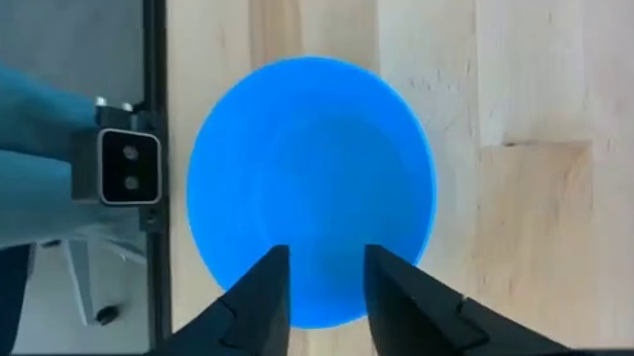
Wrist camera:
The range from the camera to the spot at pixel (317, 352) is 22.6 centimetres.
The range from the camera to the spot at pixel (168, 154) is 26.9 centimetres.
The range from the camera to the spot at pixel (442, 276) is 20.3 centimetres.
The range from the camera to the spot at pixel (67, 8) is 147.7 centimetres.
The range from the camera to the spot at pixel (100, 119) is 23.5 centimetres.
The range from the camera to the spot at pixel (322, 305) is 18.8 centimetres.
